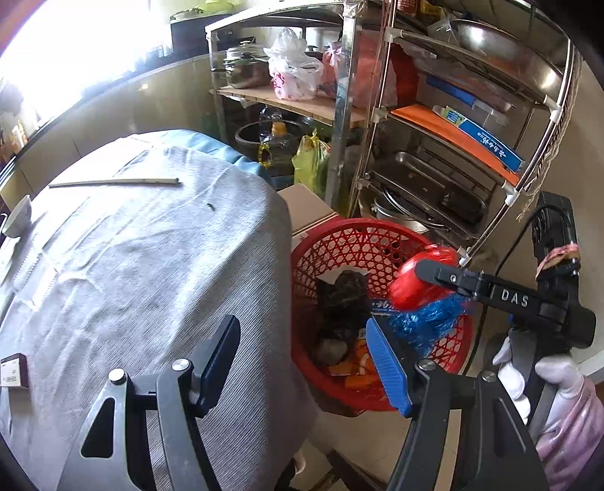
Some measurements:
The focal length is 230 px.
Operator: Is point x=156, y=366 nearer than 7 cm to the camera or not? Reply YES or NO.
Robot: NO
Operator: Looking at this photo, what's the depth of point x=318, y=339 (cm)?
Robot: 25.2
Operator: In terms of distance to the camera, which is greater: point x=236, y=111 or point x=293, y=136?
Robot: point x=236, y=111
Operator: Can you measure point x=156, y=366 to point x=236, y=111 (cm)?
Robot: 114.5
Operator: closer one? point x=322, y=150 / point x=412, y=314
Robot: point x=412, y=314
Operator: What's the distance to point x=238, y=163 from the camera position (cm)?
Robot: 27.7
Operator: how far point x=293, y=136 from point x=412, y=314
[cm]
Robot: 67.7
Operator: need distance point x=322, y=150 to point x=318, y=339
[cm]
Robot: 54.1
